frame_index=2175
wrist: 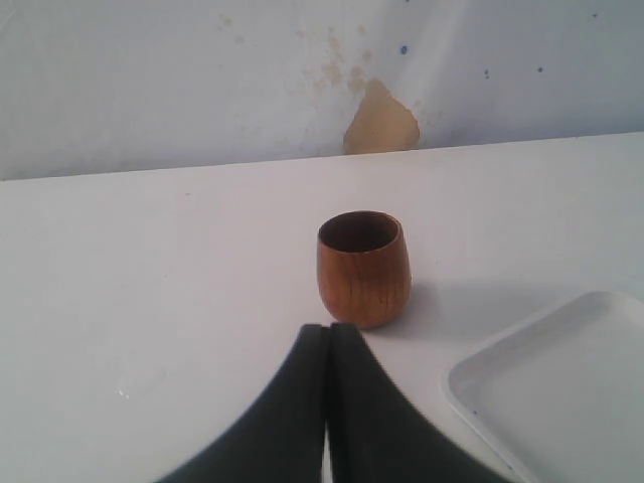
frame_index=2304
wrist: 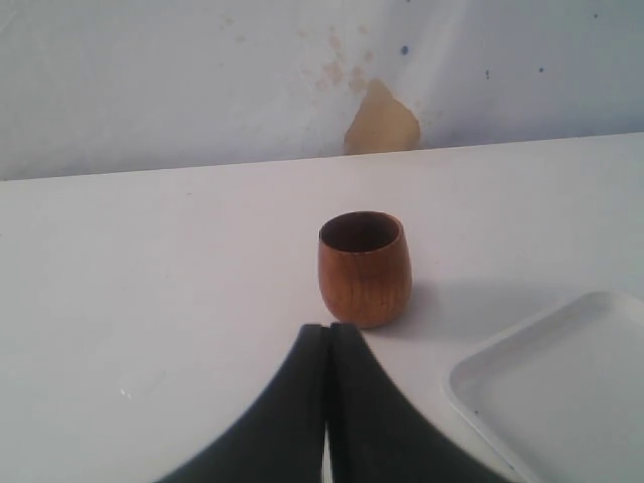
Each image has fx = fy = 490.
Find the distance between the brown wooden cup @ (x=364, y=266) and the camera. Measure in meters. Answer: 0.359 m
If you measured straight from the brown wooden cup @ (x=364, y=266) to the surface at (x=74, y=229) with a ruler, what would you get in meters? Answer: 0.429 m
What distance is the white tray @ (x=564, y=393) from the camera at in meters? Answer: 0.320 m
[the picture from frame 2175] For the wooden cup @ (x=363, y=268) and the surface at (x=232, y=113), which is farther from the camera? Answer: The surface at (x=232, y=113)
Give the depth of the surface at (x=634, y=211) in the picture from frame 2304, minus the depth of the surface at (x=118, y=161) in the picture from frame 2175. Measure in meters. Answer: -0.287 m
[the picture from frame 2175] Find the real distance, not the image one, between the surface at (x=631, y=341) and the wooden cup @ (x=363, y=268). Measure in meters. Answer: 0.193 m
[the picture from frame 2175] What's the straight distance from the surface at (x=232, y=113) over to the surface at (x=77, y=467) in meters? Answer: 0.511 m
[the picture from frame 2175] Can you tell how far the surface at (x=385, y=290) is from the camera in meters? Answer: 0.368 m
